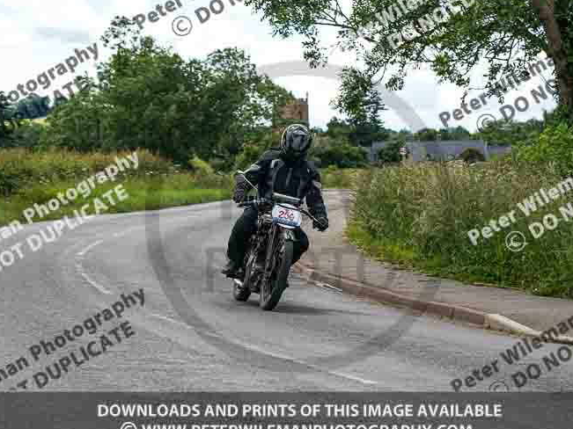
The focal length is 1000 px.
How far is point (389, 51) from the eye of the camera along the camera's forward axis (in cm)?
2741

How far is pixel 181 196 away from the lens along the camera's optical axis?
46.8m

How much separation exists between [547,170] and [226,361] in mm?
9243

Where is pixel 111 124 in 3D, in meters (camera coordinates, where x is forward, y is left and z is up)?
(70.29, 12.27, 6.32)

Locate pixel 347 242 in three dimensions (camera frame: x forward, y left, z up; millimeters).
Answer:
(22501, -1366, -624)

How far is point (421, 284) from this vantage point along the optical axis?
14.7m

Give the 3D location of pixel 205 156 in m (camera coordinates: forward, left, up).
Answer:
(71.01, 5.74, 4.15)

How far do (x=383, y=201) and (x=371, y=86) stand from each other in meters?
8.25

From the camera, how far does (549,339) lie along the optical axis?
1019 centimetres

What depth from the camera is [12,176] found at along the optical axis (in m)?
37.0

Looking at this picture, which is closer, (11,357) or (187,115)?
(11,357)

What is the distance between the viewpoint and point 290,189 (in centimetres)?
1225

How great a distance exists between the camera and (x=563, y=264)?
1339 cm

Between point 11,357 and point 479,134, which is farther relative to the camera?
point 479,134

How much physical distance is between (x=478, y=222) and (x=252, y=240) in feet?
15.5

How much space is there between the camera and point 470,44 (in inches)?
1009

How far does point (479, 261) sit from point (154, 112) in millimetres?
54579

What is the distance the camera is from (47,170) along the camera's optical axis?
39.6 meters

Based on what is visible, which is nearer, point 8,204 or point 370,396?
point 370,396

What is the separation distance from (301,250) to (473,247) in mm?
4525

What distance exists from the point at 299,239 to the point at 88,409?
542 centimetres

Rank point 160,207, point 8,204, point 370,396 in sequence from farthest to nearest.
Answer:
point 160,207 > point 8,204 > point 370,396

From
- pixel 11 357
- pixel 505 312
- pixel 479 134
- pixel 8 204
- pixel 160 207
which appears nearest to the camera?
pixel 11 357
